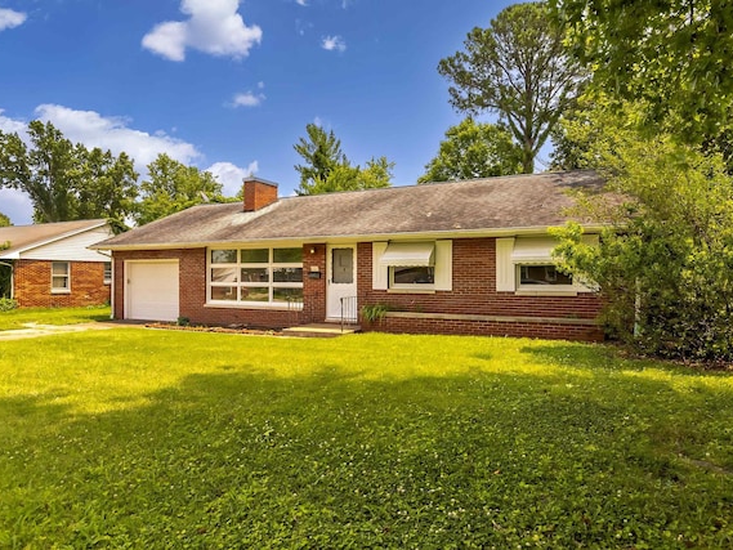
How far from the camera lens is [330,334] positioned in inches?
522

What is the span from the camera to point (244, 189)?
778 inches

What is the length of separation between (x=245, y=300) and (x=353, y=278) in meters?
4.36

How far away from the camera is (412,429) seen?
5080 millimetres

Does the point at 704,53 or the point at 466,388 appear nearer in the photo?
the point at 704,53

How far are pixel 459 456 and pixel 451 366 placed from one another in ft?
12.8

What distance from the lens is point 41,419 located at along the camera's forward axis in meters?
5.82

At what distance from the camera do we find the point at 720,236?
26.7 ft

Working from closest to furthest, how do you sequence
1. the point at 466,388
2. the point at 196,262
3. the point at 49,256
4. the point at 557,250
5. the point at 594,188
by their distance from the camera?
the point at 466,388 < the point at 557,250 < the point at 594,188 < the point at 196,262 < the point at 49,256

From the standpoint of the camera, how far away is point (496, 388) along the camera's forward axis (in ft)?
21.6

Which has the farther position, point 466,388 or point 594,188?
point 594,188

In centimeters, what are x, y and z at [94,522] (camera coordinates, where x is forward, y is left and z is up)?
(362, 209, -190)

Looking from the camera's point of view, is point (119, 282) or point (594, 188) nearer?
point (594, 188)

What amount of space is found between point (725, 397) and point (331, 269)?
1109cm

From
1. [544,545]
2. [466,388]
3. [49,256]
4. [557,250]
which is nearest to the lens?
[544,545]

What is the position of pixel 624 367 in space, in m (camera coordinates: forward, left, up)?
(7.92, -4.45, -1.60)

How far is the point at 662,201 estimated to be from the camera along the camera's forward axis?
29.1 ft

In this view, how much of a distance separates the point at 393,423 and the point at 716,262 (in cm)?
631

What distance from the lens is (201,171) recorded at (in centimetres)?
5272

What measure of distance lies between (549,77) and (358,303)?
23559mm

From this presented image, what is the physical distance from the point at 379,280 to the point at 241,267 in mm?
5387

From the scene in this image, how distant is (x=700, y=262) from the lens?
787 centimetres

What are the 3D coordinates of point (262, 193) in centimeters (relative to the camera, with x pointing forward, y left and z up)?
(1994, 444, 347)
